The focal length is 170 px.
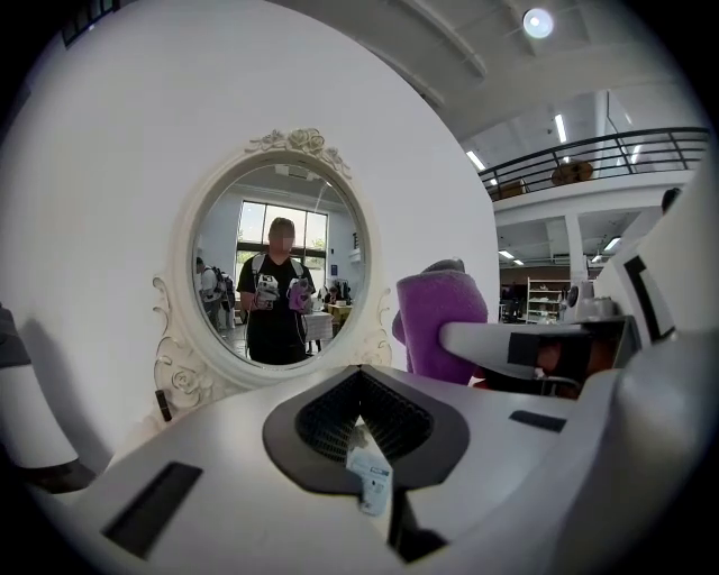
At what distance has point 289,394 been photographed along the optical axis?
0.230ft

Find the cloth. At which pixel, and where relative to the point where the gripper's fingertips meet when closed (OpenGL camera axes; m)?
[440,320], offset (0.060, 0.024, -0.020)

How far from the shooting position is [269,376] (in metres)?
0.345

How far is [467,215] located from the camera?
2.953 ft

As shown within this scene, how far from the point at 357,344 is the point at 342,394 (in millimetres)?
403

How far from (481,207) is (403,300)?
4.713 ft

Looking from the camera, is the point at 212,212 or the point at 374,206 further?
the point at 374,206

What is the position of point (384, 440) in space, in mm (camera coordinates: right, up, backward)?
(15, -91, -79)

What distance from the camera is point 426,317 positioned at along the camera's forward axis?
137 mm

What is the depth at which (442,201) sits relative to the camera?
0.726 m

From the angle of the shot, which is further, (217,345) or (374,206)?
(374,206)

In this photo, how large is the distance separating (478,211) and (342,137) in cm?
108.4

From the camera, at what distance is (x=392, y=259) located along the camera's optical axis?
535 millimetres

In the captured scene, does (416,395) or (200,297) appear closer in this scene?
(416,395)

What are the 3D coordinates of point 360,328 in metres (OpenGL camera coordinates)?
(0.004, -0.123, -0.476)

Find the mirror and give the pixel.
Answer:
[231, 242]

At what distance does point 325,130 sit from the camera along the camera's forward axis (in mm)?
404

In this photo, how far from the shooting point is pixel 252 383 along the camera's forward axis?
0.322 meters

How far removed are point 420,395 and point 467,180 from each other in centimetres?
141.7
